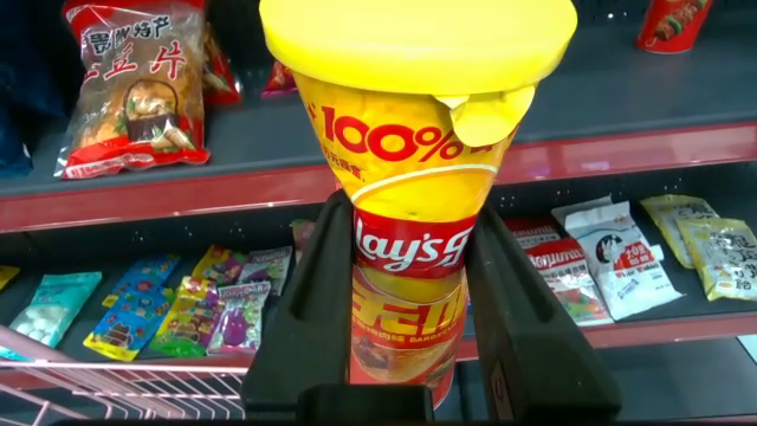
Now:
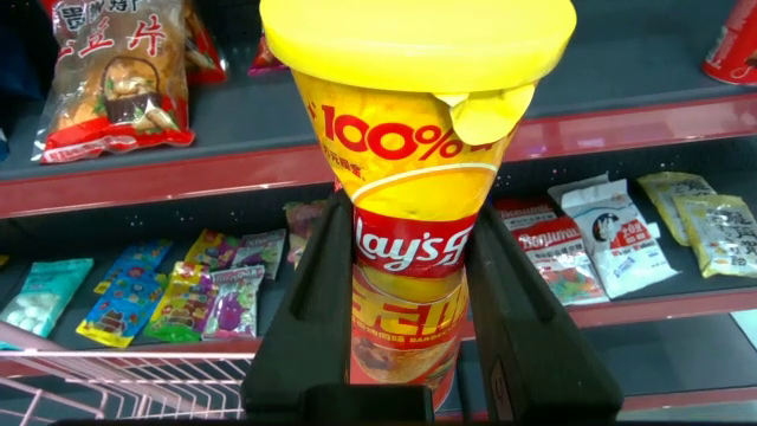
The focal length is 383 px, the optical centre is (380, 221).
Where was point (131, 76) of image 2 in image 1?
[152, 97]
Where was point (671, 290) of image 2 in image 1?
[676, 313]
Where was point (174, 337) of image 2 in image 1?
[179, 352]
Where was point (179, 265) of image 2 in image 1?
[186, 280]
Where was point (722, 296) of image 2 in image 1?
[728, 319]
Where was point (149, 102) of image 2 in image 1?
[168, 122]
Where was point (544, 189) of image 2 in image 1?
[548, 211]
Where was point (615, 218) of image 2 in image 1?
[619, 240]
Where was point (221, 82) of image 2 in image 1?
[236, 103]
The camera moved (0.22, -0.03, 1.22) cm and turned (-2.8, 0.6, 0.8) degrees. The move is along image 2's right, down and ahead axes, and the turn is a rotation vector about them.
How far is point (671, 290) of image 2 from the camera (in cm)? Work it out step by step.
Same point in image 1: (676, 313)
Lens distortion: small
With the camera's turn undone = (676, 313) rotated by (2.8, -0.6, -0.8) degrees = (668, 289)
Disparity in x = 668 - 671 = -3 px, too small to triangulate
Depth by eye ≈ 69.0 cm
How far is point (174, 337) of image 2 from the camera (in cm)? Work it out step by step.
Same point in image 1: (179, 352)
Lens distortion: small
With the camera's turn undone = (179, 352) rotated by (2.8, -0.6, -0.8) degrees = (179, 335)
Disparity in x = 179 - 174 = 5 px, too small to triangulate
Depth by eye ≈ 70.9 cm
